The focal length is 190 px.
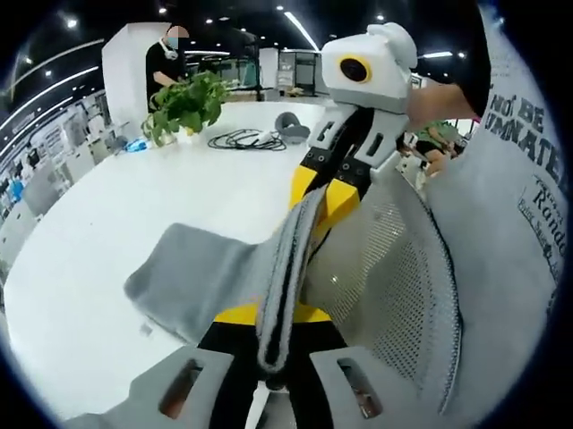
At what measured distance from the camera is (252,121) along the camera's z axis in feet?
3.103

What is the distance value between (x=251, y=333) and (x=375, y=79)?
0.596 ft

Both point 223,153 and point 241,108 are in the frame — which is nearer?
point 223,153

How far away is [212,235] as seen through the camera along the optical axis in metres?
0.317

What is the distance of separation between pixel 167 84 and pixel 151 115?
81.4 centimetres

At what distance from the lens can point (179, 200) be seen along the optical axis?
41.9 centimetres

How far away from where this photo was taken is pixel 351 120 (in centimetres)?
15.0

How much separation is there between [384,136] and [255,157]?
0.501 m

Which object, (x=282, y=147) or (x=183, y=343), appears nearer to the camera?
(x=183, y=343)

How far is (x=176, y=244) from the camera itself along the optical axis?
0.298 metres

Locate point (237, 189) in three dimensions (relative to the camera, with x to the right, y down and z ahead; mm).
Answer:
(-102, -70, 453)

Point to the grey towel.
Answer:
[209, 281]

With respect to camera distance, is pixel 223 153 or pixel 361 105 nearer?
pixel 361 105

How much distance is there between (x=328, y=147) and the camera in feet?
0.493

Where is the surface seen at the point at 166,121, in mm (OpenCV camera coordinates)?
(-433, -371, 567)

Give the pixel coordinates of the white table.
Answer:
(107, 214)

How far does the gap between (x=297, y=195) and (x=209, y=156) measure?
0.548 metres

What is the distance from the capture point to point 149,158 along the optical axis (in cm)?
63.2

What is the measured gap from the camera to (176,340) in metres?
0.193
